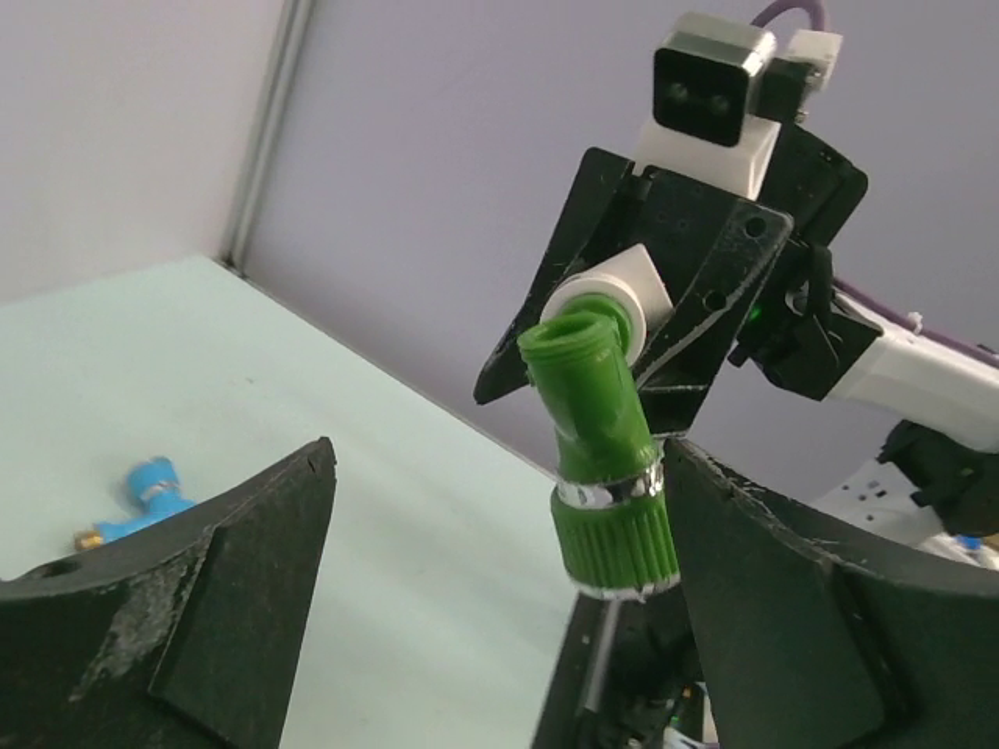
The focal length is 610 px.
does the gripper need to shift right to line up with the white elbow fitting @ (629, 280) -> yes
Given the gripper's current pointing direction, how far ahead of the fingertips is the white elbow fitting @ (629, 280) (cm)? Digits only. -> 9.7
